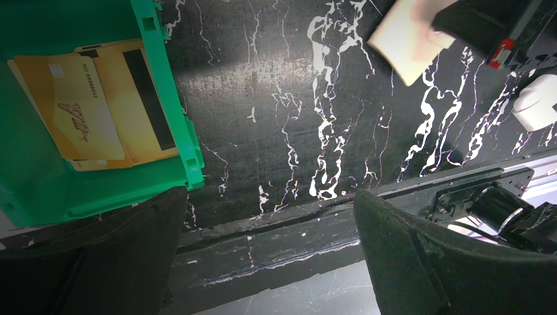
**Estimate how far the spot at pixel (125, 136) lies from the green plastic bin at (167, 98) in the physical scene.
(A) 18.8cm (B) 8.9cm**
(B) 8.9cm

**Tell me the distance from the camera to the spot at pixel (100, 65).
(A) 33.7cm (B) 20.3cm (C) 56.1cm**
(B) 20.3cm

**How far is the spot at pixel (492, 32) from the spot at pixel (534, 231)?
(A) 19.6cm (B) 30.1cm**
(B) 30.1cm

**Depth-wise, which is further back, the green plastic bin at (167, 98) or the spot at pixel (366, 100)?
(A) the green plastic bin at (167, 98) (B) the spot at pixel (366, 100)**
(B) the spot at pixel (366, 100)

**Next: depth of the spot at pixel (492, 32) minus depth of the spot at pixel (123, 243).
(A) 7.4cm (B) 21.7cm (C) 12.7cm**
(C) 12.7cm

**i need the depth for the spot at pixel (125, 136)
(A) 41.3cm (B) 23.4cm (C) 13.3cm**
(B) 23.4cm

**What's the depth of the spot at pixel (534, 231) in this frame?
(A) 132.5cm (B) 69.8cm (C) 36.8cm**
(C) 36.8cm

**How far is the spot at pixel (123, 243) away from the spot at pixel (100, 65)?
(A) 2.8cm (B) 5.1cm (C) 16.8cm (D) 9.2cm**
(C) 16.8cm

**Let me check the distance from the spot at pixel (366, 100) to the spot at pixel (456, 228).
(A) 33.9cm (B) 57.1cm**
(A) 33.9cm

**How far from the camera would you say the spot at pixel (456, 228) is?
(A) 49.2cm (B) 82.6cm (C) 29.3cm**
(A) 49.2cm

